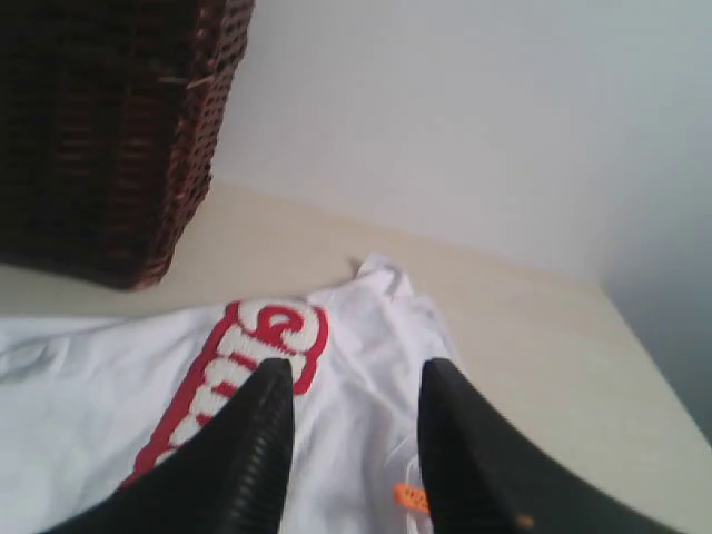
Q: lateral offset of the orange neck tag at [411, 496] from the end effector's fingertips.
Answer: 3.8 centimetres to the right.
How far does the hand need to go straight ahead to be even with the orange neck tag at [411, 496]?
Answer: 18.0 centimetres.
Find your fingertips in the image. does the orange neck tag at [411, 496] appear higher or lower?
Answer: Lower.
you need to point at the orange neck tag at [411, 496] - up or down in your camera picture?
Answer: Down.
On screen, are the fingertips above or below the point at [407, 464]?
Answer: Above.
